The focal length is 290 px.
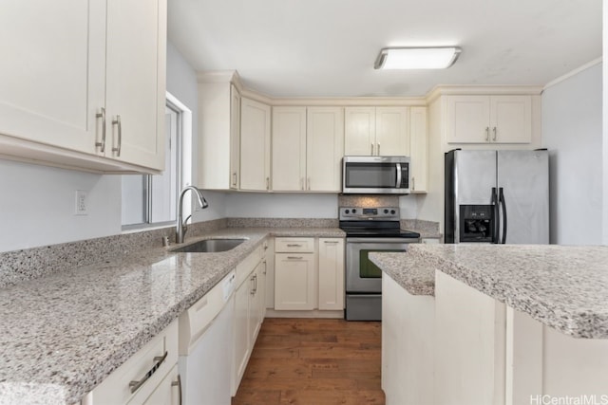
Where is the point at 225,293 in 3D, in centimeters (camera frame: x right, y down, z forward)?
(-36, 42, 132)

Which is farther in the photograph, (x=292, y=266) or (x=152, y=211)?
(x=292, y=266)

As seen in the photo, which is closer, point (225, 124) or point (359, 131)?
point (225, 124)

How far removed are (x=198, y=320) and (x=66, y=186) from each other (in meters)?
0.81

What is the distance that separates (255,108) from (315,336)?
2.37 metres

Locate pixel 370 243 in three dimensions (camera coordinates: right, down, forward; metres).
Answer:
(0.68, 0.42, 2.94)

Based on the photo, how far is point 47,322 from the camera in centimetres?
66

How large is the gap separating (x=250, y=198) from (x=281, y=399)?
2.25m

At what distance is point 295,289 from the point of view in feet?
9.80

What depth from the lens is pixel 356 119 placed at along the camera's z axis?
10.7 ft

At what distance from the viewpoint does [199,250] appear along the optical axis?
7.45 ft

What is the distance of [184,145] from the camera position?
254 cm

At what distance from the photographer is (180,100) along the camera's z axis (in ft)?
7.50

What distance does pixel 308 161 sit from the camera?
10.7 ft

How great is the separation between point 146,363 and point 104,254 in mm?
889

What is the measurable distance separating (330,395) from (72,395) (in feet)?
5.58

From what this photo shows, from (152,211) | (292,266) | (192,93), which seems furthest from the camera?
(292,266)

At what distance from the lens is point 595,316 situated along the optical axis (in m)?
0.39

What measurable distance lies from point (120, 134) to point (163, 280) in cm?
55

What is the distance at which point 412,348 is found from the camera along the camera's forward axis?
124cm

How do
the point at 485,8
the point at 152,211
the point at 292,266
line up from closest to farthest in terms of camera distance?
1. the point at 485,8
2. the point at 152,211
3. the point at 292,266

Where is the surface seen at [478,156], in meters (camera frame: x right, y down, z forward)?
(1.59, -0.42, 2.62)

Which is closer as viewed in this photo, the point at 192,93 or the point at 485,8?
the point at 485,8
